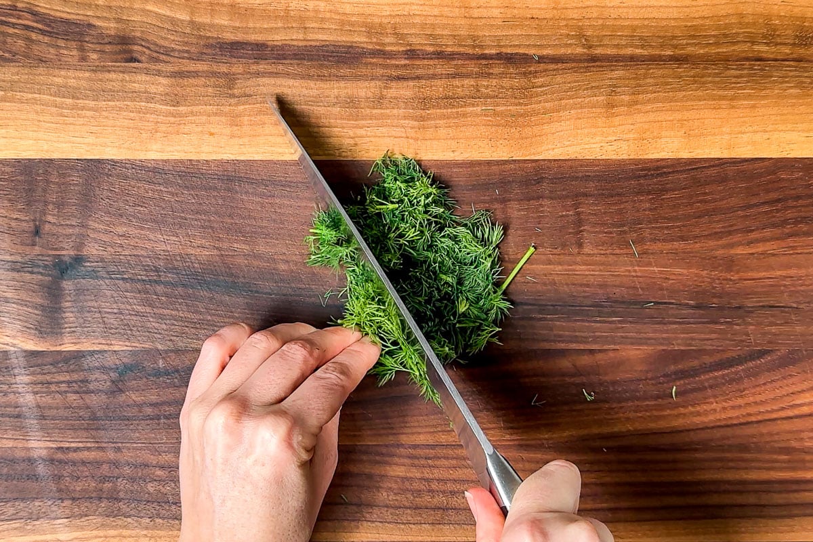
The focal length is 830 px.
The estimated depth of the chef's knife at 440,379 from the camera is 40 centimetres.
